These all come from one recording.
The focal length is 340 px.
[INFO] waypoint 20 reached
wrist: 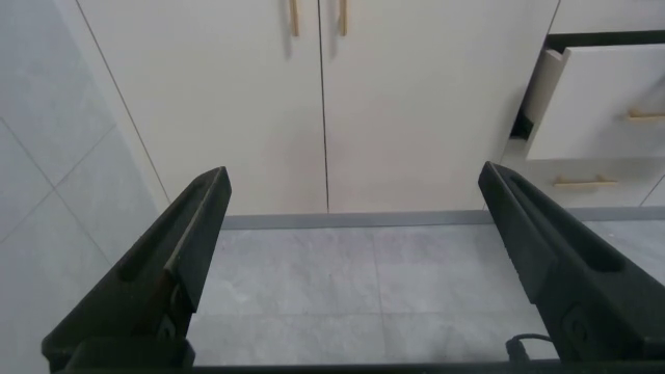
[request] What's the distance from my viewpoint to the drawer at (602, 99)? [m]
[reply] 0.626
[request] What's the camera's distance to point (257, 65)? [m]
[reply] 0.615
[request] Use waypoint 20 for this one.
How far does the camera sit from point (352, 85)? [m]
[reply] 0.643
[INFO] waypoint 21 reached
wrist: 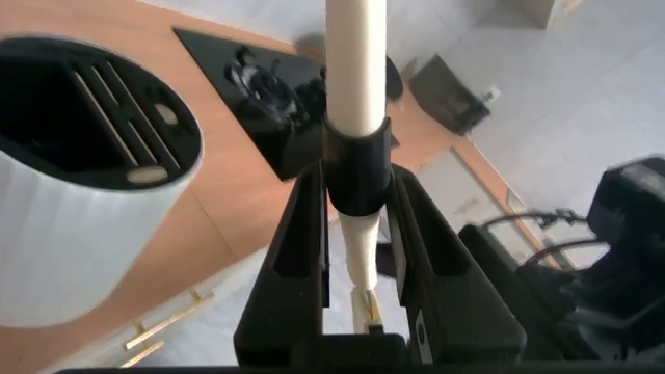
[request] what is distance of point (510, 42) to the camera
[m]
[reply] 1.687
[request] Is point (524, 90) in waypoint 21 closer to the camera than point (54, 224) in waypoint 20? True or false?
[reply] false
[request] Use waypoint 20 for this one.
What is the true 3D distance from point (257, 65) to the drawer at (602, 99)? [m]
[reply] 0.653
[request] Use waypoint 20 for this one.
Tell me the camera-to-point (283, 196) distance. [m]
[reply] 0.836
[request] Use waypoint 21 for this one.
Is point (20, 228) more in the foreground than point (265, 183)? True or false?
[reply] true
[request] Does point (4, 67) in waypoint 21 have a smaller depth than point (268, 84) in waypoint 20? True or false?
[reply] true
